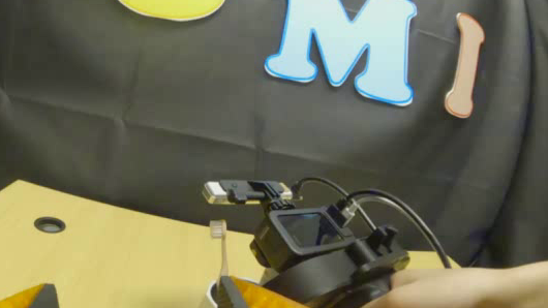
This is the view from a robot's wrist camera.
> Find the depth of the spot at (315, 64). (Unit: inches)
34.0
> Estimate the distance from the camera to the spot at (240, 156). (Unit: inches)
33.4
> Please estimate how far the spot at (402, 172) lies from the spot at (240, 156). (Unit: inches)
20.2
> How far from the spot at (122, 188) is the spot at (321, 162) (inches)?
21.1
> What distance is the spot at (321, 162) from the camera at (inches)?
35.6
